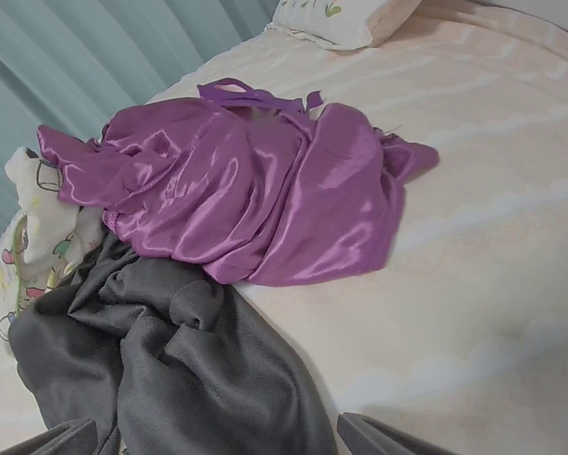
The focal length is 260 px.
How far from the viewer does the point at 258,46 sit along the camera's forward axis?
71.6cm

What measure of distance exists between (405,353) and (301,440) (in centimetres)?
6.3

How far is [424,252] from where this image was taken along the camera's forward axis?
5.87 inches

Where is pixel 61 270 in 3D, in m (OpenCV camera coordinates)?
(-0.174, 0.026, 0.159)

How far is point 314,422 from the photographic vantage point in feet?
0.313

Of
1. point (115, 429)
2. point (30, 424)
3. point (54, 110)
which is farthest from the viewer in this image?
point (54, 110)

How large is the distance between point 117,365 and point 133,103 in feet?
4.892

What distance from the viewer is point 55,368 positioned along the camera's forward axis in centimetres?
11.7

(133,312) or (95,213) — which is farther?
(95,213)

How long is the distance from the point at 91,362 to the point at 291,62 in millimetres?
535

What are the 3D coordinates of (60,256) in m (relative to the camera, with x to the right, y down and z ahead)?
(-0.169, 0.014, 0.155)

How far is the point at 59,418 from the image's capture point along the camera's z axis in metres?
0.107

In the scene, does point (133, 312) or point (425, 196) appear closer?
point (133, 312)

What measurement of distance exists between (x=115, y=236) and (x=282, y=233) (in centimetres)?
12.7

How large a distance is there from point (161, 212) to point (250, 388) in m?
0.116

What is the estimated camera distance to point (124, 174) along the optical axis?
0.155 m

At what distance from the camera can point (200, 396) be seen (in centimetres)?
10.4

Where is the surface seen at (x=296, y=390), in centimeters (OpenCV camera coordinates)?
(0.9, 7.4, 10.9)

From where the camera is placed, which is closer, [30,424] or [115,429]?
[115,429]

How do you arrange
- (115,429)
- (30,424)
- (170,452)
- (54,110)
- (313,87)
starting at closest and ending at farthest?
1. (170,452)
2. (115,429)
3. (30,424)
4. (313,87)
5. (54,110)

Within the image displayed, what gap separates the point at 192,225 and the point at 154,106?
14.9 cm

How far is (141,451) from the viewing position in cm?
8.5

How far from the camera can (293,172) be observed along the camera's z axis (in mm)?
163
